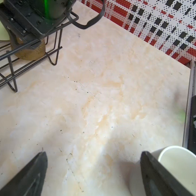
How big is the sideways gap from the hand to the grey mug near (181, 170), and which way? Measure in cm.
Right 13.3 cm.
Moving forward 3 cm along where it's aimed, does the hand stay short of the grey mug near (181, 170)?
Yes.
